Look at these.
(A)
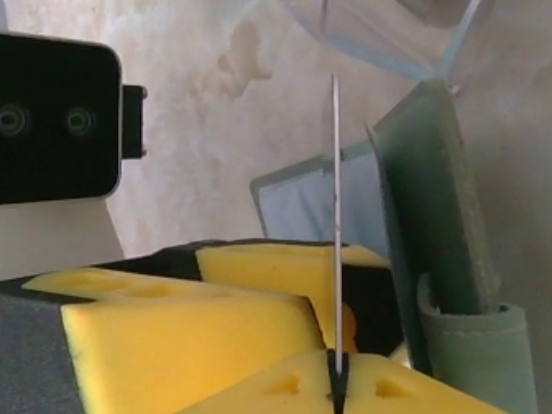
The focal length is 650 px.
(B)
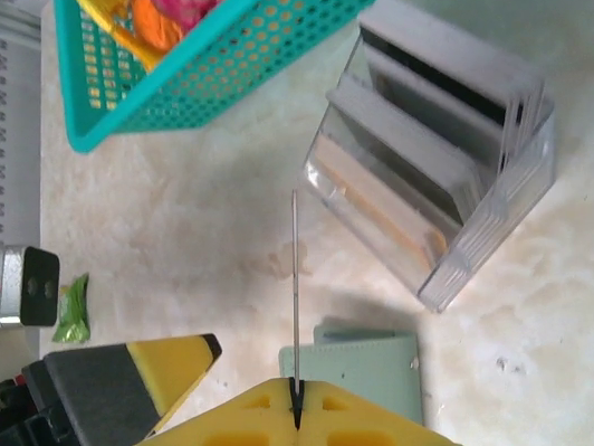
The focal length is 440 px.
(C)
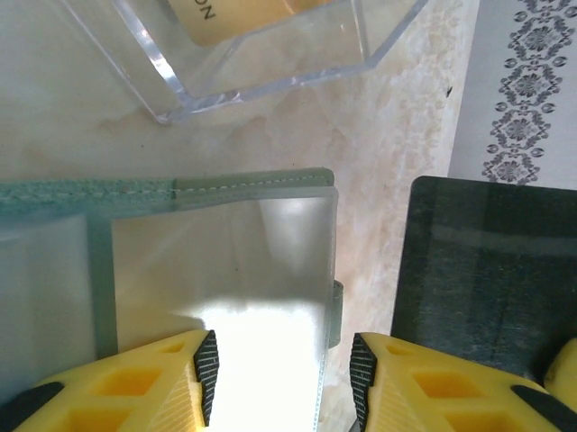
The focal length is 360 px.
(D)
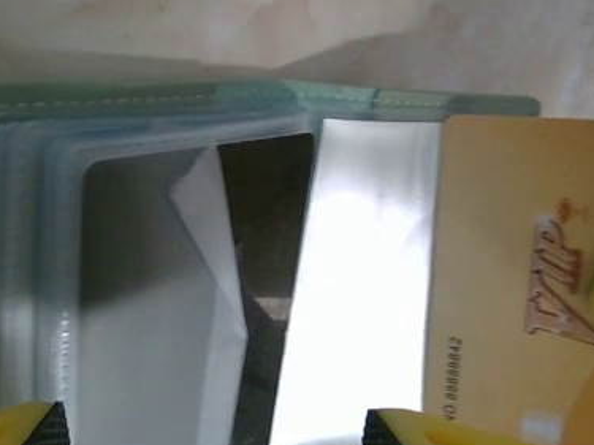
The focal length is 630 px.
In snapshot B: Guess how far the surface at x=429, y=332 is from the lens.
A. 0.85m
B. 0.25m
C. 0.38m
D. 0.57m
B. 0.25m
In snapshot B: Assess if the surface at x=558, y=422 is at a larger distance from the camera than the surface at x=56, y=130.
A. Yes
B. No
B. No
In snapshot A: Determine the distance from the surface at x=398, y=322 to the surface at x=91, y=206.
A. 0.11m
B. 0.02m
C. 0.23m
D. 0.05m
A. 0.11m
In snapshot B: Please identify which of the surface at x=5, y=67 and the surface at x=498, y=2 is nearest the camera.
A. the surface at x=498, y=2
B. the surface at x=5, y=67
A. the surface at x=498, y=2
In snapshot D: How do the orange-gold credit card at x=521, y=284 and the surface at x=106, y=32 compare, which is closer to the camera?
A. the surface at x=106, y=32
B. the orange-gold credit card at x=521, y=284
A. the surface at x=106, y=32
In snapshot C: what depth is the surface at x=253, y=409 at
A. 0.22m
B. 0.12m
B. 0.12m
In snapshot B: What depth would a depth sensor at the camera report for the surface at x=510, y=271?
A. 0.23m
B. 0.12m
A. 0.23m
